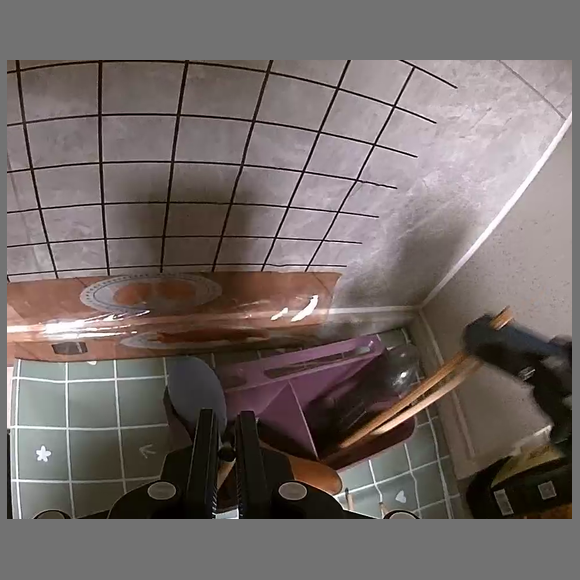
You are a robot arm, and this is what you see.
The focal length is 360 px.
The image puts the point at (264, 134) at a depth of 19.2 centimeters.
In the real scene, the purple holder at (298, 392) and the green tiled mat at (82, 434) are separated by 20.0 centimeters, point to point.
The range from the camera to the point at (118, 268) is 24.2 centimeters.
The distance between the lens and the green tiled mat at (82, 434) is 26.6 centimeters.
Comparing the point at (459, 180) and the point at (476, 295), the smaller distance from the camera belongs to the point at (459, 180).
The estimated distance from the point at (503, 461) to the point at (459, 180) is 32.9 centimeters.
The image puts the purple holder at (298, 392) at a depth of 29.6 centimeters.
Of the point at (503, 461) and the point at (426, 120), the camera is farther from the point at (503, 461).
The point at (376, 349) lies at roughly 30.4 centimeters from the camera.
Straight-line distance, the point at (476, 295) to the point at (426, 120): 21.7 centimeters.
